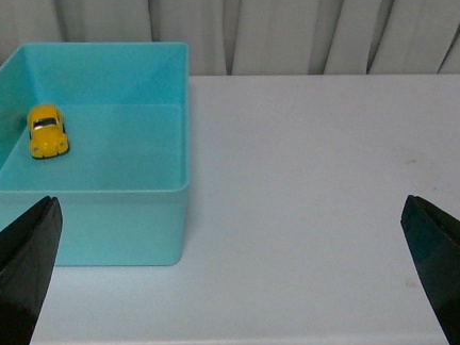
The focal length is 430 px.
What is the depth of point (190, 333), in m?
0.34
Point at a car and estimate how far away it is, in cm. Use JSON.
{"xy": [47, 132], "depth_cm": 51.7}
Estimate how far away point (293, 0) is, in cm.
64.9
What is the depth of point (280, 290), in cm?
37.7
